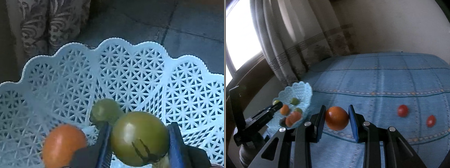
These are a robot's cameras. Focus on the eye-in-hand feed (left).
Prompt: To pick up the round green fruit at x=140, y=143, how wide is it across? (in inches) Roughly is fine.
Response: 1

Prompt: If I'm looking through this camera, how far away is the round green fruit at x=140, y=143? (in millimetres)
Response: 105

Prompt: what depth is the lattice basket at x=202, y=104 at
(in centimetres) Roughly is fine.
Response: 22

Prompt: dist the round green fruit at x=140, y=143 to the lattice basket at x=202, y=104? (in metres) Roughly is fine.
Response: 0.13

